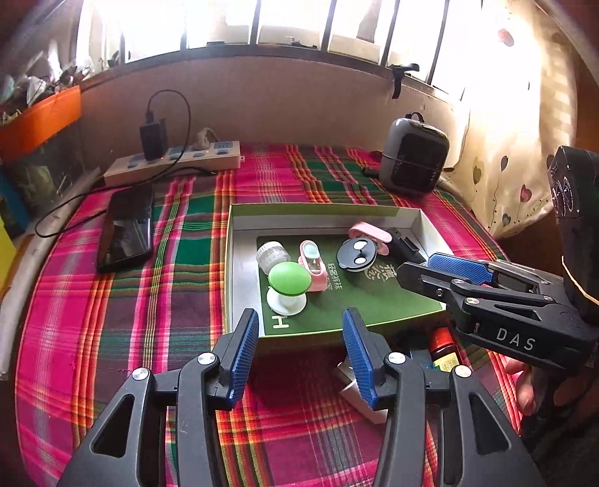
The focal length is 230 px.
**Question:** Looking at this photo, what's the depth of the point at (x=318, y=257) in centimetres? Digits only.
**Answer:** 20.7

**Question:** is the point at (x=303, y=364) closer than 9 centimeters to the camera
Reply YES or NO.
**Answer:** NO

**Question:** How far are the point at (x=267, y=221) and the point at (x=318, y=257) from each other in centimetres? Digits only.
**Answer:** 7.7

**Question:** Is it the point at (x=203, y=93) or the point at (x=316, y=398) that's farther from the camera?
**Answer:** point at (x=203, y=93)

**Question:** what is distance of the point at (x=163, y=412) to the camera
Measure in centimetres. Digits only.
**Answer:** 6.1

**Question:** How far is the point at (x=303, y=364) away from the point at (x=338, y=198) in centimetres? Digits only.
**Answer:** 23.9

